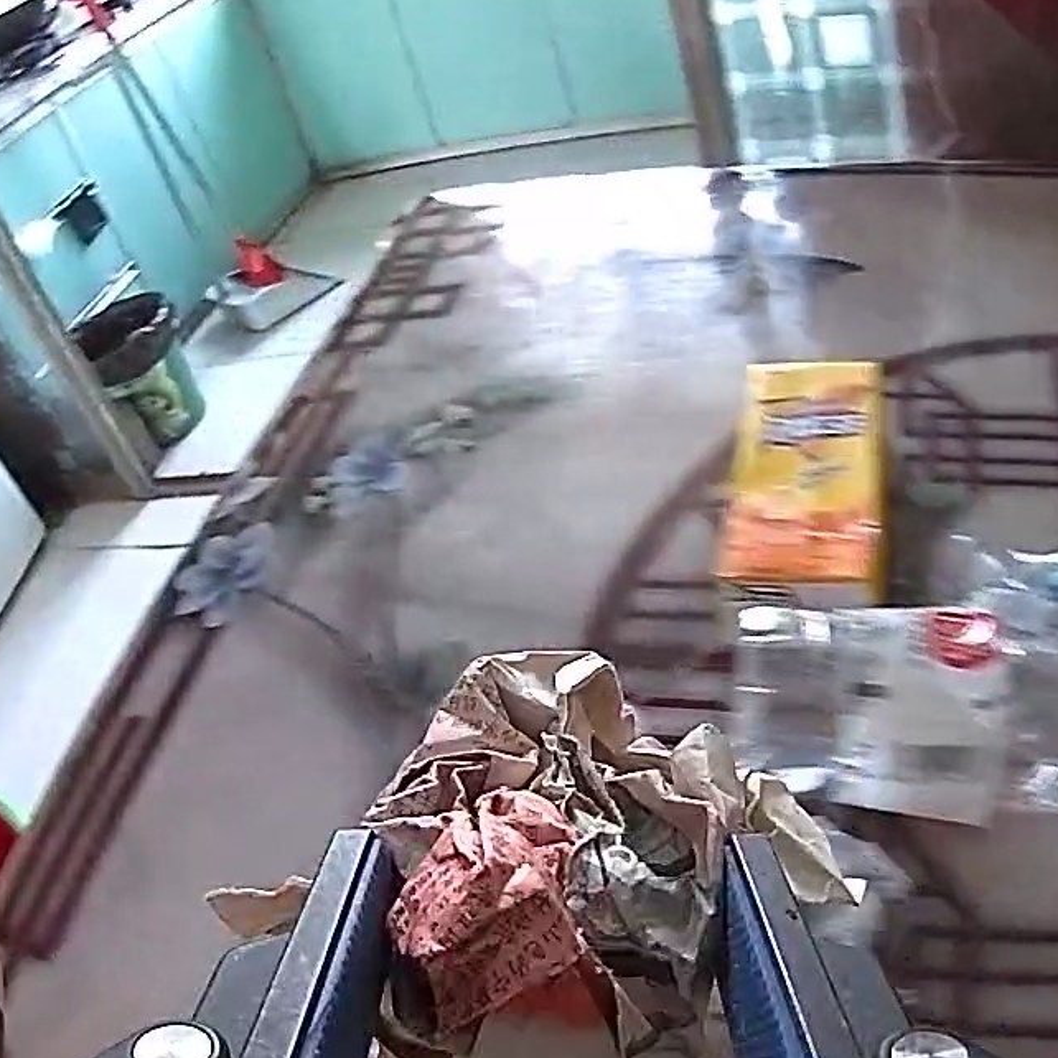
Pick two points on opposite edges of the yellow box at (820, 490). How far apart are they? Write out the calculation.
Real size ≈ 6.0 cm
Endpoints: (729, 492), (884, 490)
Size in pixels = √((884 - 729)² + (492 - 490)²) = 155 px
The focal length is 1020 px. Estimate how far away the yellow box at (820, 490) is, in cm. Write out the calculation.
Depth = focal length · real size / size in pixels = 1020 · 6.0 / 155 = 39.5 cm
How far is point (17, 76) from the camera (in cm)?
198.5
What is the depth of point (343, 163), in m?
2.79
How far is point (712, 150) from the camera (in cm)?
114.1
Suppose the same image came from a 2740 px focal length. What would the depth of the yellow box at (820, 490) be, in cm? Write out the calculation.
Depth = focal length · real size / size in pixels = 2740 · 6.0 / 155 = 106.1 cm
